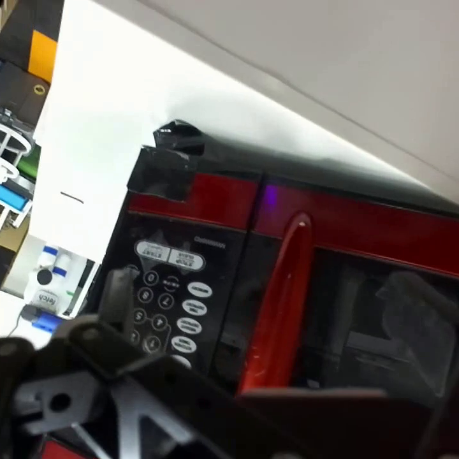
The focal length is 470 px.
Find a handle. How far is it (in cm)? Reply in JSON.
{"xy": [284, 293], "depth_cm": 28.4}
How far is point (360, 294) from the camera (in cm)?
31.2
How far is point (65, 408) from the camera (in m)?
0.115
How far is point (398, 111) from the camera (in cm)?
29.5
